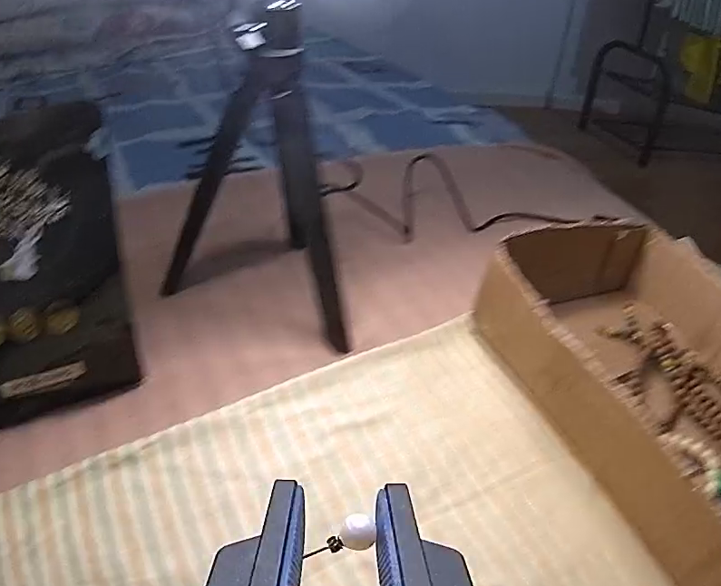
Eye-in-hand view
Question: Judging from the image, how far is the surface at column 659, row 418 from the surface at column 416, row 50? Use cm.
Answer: 170 centimetres.

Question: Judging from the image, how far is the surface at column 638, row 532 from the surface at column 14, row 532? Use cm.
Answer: 30 centimetres.

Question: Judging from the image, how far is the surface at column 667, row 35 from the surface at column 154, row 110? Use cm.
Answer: 209 centimetres.

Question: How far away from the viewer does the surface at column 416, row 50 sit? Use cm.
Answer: 175 centimetres.

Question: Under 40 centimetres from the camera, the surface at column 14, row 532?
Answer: Yes.

